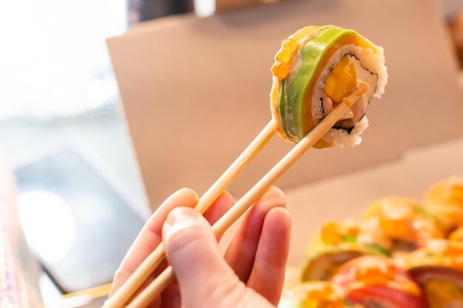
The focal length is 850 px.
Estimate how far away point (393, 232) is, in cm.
45.1
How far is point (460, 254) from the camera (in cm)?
40.8
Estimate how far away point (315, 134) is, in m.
0.302
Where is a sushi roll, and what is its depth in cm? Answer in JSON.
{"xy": [325, 82], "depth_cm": 30.8}
